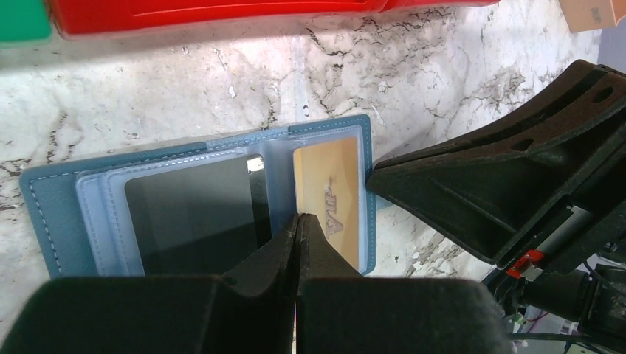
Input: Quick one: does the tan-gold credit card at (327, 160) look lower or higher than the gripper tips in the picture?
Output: Higher.
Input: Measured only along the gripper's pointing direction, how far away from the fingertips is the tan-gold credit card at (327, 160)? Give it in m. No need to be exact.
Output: 0.03
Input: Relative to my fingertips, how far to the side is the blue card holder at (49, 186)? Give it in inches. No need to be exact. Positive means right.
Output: -3
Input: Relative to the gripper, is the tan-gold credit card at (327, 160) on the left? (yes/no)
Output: No.
